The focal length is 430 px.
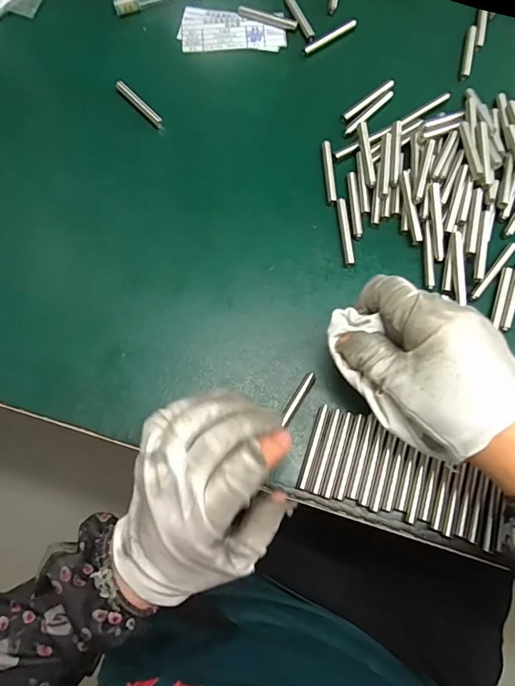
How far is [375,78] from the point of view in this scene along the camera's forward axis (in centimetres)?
38.4

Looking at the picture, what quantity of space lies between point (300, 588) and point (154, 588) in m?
0.312

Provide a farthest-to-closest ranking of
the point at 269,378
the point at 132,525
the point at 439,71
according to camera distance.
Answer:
1. the point at 439,71
2. the point at 269,378
3. the point at 132,525

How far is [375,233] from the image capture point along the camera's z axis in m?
0.338

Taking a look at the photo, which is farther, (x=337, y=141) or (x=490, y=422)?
(x=337, y=141)

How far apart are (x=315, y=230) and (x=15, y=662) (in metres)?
0.340

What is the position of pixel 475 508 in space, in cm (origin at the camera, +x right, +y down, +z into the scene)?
(14.0, 10.6, 26.2)

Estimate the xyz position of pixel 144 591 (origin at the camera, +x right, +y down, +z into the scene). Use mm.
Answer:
(-67, 147, 249)

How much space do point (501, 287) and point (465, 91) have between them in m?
0.187

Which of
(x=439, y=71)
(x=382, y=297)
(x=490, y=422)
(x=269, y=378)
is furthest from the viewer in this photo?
(x=439, y=71)

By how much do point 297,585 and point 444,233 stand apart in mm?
426

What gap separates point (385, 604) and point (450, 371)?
0.377 meters

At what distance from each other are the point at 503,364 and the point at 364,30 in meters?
0.353

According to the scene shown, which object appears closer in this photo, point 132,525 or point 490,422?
point 490,422

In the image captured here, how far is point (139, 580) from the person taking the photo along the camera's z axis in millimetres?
249

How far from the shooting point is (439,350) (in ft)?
0.694

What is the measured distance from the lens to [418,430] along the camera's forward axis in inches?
9.70

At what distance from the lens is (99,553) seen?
0.269m

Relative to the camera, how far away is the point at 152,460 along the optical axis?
9.67 inches

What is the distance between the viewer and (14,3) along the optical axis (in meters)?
0.434

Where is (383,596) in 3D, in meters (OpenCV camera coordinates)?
(0.143, 0.288, 0.463)

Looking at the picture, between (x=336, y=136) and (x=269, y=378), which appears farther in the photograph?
(x=336, y=136)

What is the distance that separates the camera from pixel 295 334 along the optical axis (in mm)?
317
